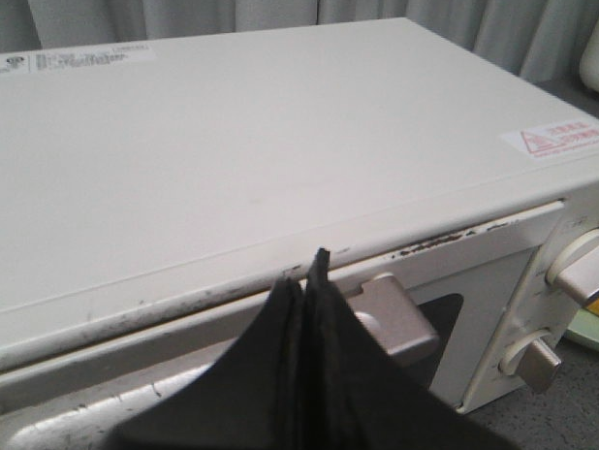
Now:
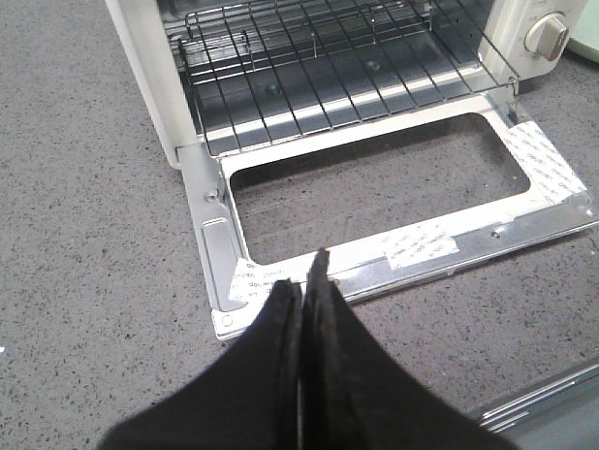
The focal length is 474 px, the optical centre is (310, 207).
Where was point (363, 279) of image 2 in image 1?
out of view
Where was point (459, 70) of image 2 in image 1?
hidden
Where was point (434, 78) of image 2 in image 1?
hidden
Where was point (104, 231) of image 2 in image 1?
out of view
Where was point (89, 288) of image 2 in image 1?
out of view
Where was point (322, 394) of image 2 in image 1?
on the gripper
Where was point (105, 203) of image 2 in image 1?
out of view
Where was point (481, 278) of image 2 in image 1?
out of view
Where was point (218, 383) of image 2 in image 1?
on the gripper
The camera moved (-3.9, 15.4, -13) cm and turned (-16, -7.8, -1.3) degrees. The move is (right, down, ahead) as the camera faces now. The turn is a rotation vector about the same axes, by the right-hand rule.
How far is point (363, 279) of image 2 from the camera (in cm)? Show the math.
Match in image 1: out of view, so can't triangulate
Depth ≈ 31.7 cm
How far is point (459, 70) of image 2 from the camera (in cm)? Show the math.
Match in image 1: hidden, so can't triangulate
Depth ≈ 42.6 cm
